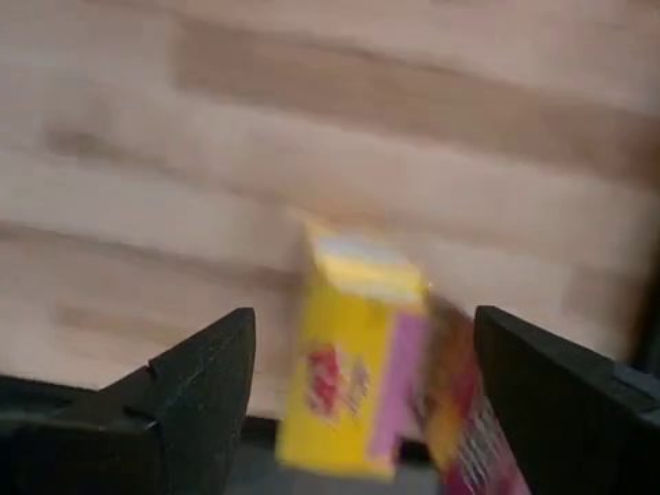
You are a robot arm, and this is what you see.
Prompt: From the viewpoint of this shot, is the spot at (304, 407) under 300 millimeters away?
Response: Yes.

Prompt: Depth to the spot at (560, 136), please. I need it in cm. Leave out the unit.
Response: 25.3

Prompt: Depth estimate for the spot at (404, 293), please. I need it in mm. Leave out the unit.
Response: 143

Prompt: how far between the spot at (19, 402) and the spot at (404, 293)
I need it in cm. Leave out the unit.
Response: 25.6

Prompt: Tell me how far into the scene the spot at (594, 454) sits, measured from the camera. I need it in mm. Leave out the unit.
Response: 65

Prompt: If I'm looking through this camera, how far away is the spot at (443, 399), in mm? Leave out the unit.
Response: 233

